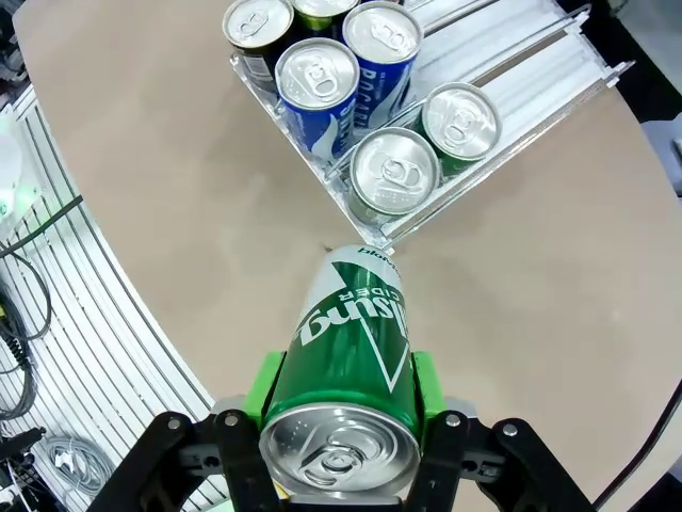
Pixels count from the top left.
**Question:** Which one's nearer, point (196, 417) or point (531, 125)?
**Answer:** Point (531, 125), by the look of it.

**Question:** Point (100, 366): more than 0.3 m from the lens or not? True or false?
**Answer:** True

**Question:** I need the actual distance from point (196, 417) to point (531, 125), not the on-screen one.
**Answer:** I'd say 0.577 m.

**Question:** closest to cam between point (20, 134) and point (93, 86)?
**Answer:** It looks like point (93, 86) is nearer.

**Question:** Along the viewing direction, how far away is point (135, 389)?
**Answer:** Roughly 0.505 m.

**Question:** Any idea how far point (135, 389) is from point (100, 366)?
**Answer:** Around 0.071 m.

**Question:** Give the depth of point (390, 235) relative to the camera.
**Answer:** Depth: 0.352 m.

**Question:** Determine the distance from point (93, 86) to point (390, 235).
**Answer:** About 0.388 m, straight-line.

